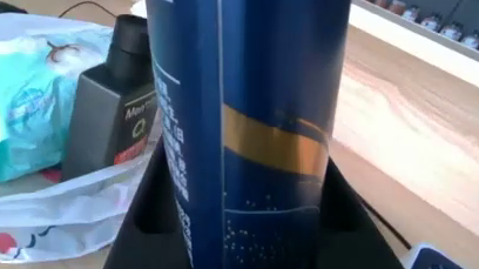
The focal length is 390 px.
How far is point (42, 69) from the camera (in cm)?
28.4
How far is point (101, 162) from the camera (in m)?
0.260
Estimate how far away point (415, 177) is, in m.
0.468
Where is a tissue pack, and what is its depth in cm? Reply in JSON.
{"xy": [0, 85], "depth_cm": 26.2}
